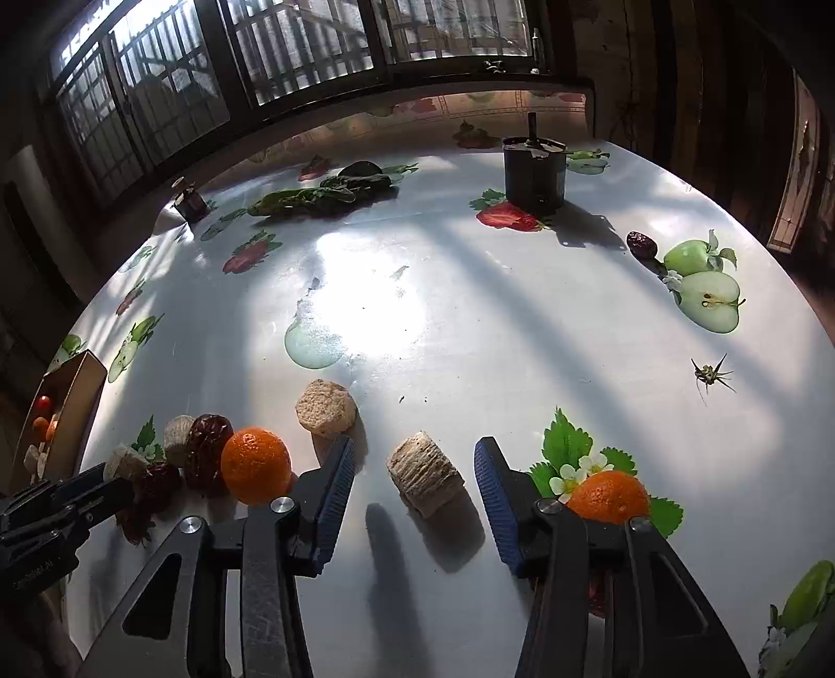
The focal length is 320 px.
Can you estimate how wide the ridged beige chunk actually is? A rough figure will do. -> 0.02m
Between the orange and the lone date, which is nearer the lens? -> the orange
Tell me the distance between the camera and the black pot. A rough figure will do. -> 0.22m
